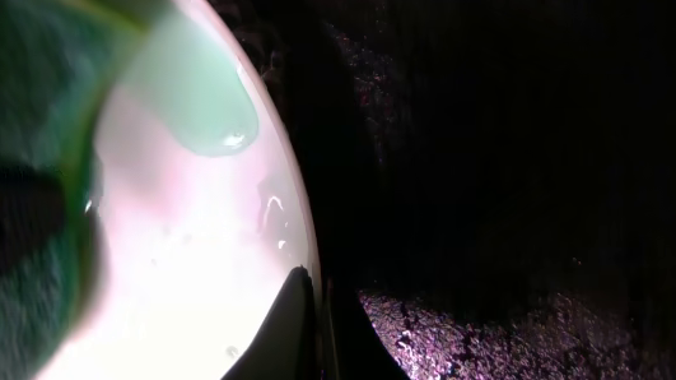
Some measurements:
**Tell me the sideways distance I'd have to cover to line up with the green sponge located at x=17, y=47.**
left by 7.0 cm

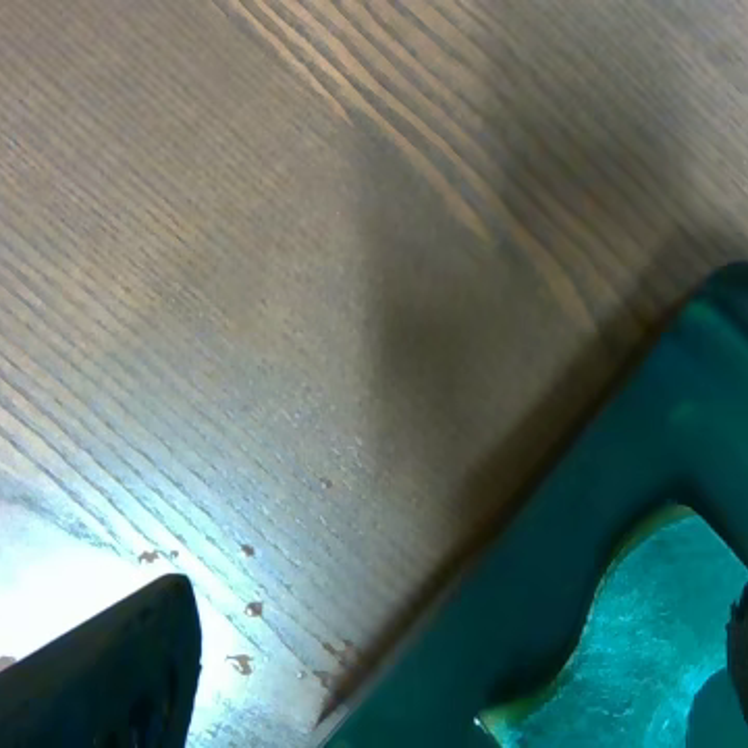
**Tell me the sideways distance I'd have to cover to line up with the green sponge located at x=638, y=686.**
right by 6.5 cm

